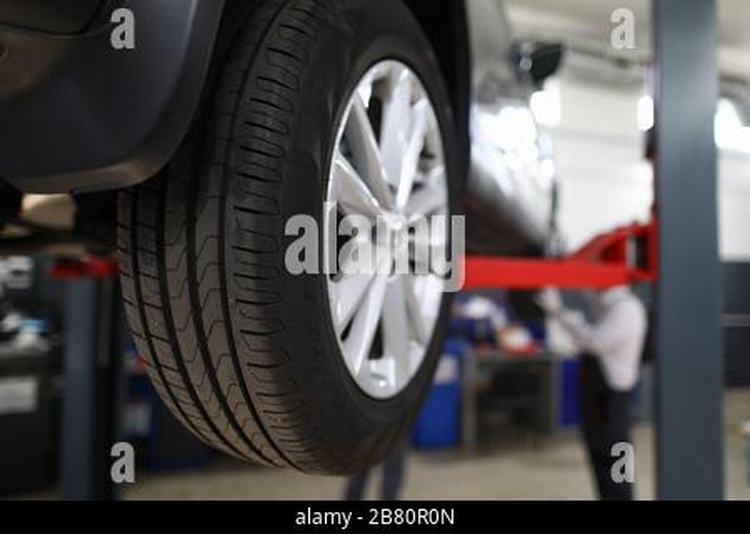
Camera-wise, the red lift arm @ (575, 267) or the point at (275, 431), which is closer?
That would be the point at (275, 431).
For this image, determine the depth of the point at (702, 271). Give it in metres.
Depth: 3.83 meters.
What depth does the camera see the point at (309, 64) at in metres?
About 2.64 meters from the camera.
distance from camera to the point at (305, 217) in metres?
Maybe 2.64 meters.
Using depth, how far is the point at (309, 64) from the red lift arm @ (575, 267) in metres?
Estimated: 1.61 meters.
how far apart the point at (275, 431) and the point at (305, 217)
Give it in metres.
Approximately 0.58 meters.
